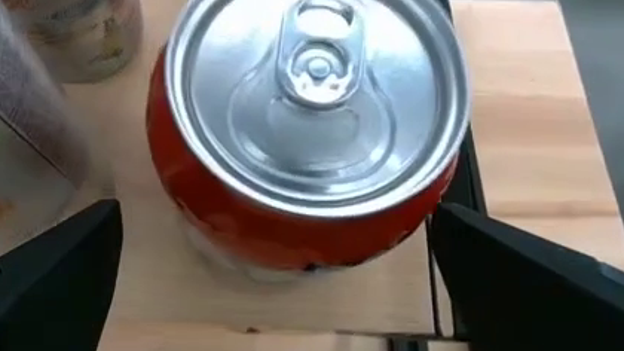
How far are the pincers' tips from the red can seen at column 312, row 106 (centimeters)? 3.2 cm
